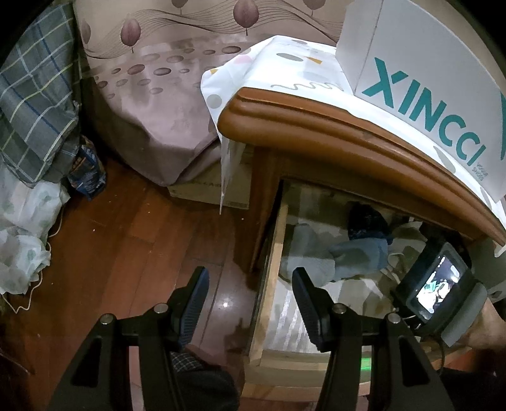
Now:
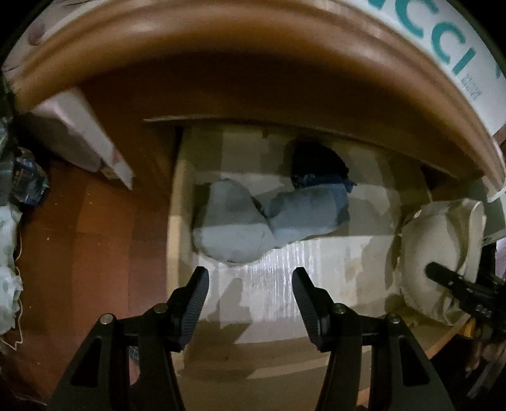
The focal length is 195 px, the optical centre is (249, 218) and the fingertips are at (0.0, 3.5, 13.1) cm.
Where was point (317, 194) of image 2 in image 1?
[365, 245]
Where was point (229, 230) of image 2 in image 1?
[306, 261]
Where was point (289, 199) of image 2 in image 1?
[345, 246]
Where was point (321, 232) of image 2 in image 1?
[366, 272]
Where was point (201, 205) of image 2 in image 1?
[287, 239]
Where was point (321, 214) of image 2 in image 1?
[367, 259]
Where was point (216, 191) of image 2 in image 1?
[297, 231]
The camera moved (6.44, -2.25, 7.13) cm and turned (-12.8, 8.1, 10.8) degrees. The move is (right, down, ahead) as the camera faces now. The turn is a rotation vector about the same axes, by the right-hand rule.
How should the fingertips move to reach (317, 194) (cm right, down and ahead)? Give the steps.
In image 1: (365, 245)
Lens distortion: too large to triangulate
Depth ≈ 19.1 cm
Right of the camera ≈ 6.9 cm
Down from the camera ≈ -2.4 cm
Offset = (right, down, depth) − fingertips = (6.9, -2.4, 19.1) − (0.0, 3.5, 13.1) = (6.9, -5.9, 6.0) cm
Between the fingers? no
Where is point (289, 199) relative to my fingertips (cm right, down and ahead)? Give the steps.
In image 1: (345, 246)
Lens distortion: too large to triangulate
Depth ≈ 19.6 cm
Right of the camera = (x − centre x) × depth ÷ focal length = (289 − 249) × 19.6 ÷ 195 = 4.0 cm
Down from the camera = (y − centre y) × depth ÷ focal length = (199 − 218) × 19.6 ÷ 195 = -1.9 cm
Offset = (right, down, depth) − fingertips = (4.0, -1.9, 19.6) − (0.0, 3.5, 13.1) = (4.0, -5.4, 6.5) cm
Between the fingers? no
